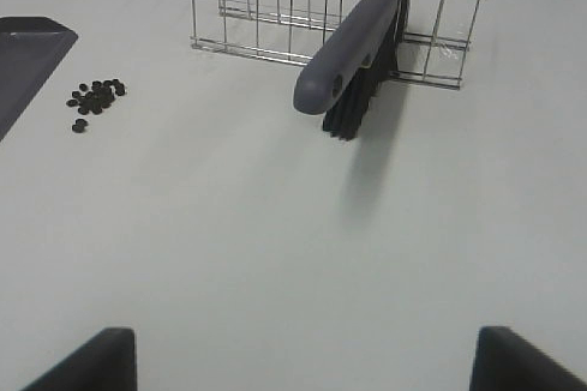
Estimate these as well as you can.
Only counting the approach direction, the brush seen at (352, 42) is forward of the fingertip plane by 14.7 inches.
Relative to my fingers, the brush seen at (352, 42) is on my right.
